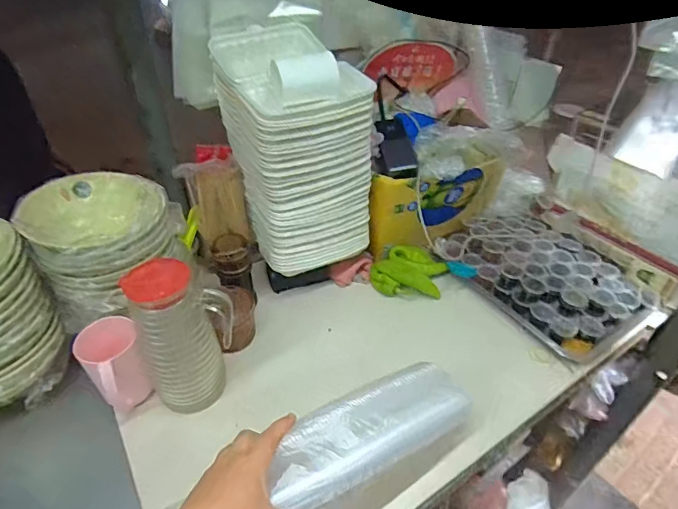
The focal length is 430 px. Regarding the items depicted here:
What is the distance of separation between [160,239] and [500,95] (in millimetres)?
696

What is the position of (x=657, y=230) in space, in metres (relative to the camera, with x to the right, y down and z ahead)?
(0.544, -0.041, 0.744)

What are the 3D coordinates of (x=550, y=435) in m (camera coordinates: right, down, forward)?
(0.533, 0.456, 1.093)

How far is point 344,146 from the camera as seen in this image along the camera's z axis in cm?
65.4

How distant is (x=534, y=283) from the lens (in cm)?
72.1

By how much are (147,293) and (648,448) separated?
2.012 metres

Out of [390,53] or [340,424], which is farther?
[390,53]

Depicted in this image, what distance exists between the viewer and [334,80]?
0.598m

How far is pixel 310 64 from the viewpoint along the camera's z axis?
583 millimetres

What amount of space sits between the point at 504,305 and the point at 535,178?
0.295 metres

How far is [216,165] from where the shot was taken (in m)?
0.753

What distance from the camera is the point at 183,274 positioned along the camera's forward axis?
52.9cm

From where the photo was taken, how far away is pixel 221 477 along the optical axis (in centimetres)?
41.1

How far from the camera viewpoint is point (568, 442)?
1066mm

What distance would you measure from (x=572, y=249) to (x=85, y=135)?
4.477ft

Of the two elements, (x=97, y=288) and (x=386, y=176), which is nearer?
(x=97, y=288)

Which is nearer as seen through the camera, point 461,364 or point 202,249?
point 461,364

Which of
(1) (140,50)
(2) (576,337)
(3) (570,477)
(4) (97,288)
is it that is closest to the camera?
(4) (97,288)

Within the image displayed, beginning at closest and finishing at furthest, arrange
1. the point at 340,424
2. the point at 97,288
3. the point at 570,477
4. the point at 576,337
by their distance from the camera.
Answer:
1. the point at 340,424
2. the point at 97,288
3. the point at 576,337
4. the point at 570,477

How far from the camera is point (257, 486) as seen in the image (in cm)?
40.5

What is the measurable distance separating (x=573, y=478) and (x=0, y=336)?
1239 mm

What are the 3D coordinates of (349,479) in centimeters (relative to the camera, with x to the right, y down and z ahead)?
(1.1, 22.7, 43.9)

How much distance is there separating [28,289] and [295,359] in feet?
1.216
